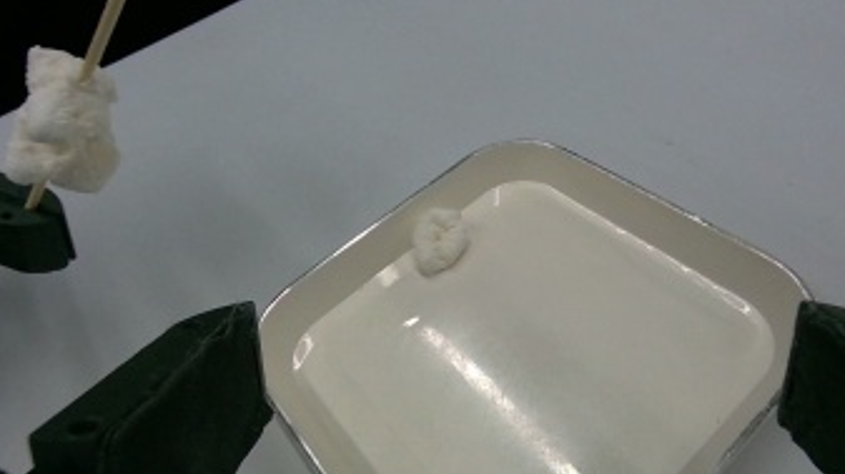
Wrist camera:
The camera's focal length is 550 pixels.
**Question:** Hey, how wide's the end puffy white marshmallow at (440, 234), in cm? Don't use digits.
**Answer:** two centimetres

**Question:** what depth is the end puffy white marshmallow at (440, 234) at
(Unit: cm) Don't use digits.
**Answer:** twenty-two centimetres

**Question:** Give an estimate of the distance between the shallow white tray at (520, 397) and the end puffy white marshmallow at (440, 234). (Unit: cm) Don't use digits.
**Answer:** seven centimetres

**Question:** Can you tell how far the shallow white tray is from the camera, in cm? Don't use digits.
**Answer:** eighteen centimetres

